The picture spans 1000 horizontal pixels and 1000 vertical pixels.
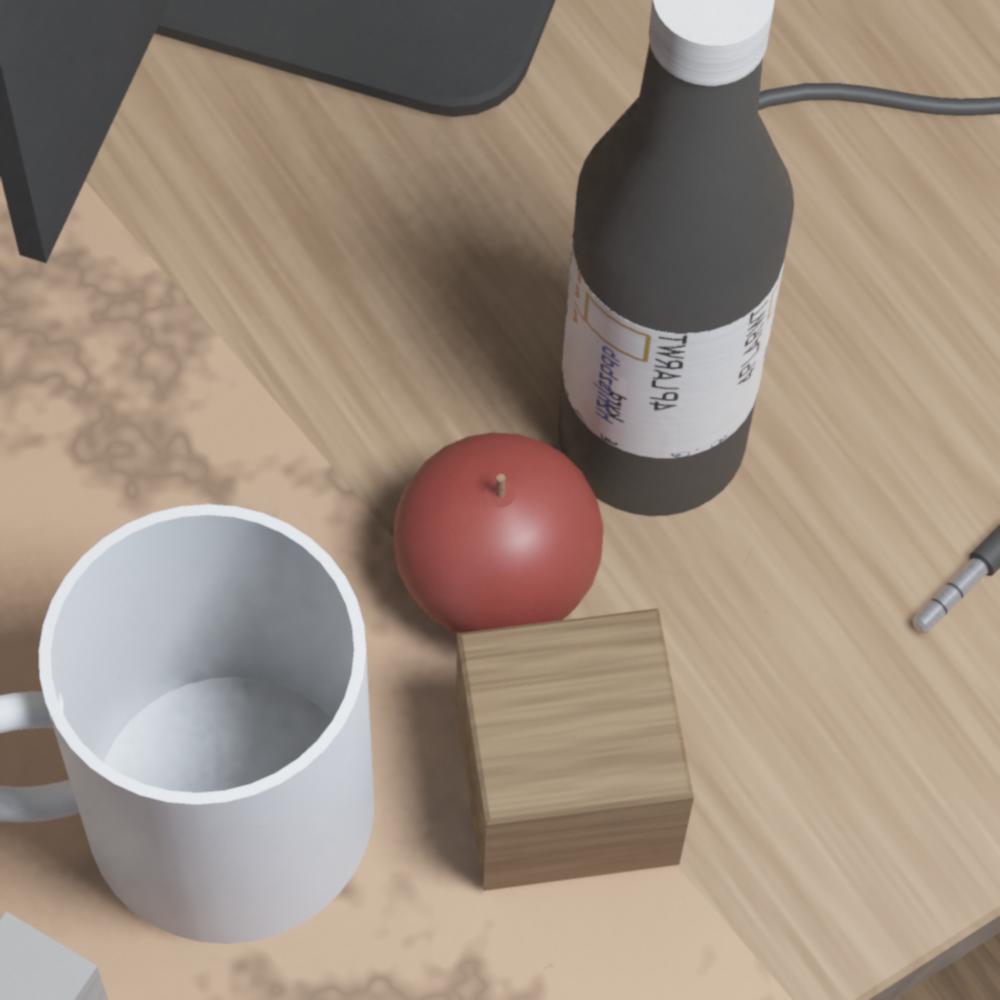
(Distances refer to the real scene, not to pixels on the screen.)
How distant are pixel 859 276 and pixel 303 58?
0.651 ft

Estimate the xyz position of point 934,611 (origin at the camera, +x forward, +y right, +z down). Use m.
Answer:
(0.903, 0.132, 0.034)

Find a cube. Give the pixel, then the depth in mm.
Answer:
(572,749), 825 mm

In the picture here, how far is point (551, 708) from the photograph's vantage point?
0.830 meters

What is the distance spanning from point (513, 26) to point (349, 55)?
0.056m

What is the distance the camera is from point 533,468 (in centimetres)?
86.6

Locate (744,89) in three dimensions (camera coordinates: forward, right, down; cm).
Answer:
(74.8, 6.2, -10.4)

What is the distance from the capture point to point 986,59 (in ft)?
3.293

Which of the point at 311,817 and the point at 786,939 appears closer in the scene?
the point at 311,817

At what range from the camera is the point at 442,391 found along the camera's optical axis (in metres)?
0.943

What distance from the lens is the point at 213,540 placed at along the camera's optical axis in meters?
0.806

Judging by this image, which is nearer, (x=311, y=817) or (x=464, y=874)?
(x=311, y=817)

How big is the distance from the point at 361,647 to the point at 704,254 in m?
0.139

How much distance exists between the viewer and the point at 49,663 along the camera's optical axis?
77.2cm

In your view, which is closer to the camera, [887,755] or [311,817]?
[311,817]

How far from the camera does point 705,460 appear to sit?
0.897 meters

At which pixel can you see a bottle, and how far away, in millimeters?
(676, 267), 795 millimeters

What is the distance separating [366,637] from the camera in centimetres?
90.2

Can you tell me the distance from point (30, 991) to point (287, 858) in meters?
0.082
